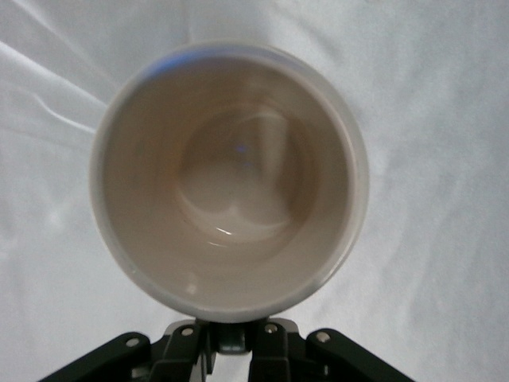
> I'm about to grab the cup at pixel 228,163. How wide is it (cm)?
9.8
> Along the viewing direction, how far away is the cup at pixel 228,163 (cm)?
18.0
